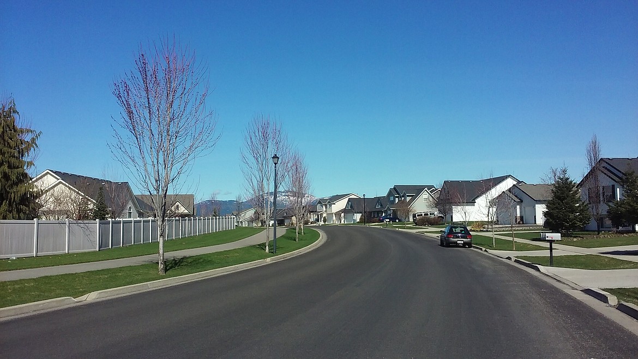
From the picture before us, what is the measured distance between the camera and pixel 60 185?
1766 inches

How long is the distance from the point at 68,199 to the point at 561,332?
41.1 meters

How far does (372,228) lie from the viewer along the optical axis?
66.0 meters

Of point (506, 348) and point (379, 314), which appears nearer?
point (506, 348)

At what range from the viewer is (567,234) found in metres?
37.5

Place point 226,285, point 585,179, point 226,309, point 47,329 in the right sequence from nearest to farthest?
1. point 47,329
2. point 226,309
3. point 226,285
4. point 585,179

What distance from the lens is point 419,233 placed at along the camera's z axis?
51812mm

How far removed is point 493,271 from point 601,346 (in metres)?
10.9

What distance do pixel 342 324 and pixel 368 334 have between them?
0.88 meters

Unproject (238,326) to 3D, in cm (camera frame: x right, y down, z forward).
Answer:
(-148, 269, 892)

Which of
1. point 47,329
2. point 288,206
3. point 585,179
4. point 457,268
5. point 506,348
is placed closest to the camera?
point 506,348

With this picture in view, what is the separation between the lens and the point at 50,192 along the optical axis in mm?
43312

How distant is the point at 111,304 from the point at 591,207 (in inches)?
1609

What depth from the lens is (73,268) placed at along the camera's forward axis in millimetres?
18266

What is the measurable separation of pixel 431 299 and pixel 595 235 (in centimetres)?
3032

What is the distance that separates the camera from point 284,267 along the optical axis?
67.8 ft

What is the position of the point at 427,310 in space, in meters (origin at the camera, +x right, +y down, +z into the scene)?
(2.34, 2.80, 10.48)

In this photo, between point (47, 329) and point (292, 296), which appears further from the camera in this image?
point (292, 296)

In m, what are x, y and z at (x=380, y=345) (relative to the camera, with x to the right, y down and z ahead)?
(0.95, 2.57, 7.57)

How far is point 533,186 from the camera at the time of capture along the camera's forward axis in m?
67.6

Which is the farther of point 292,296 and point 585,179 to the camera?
point 585,179

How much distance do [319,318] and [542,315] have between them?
457 centimetres

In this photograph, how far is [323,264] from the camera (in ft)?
70.9
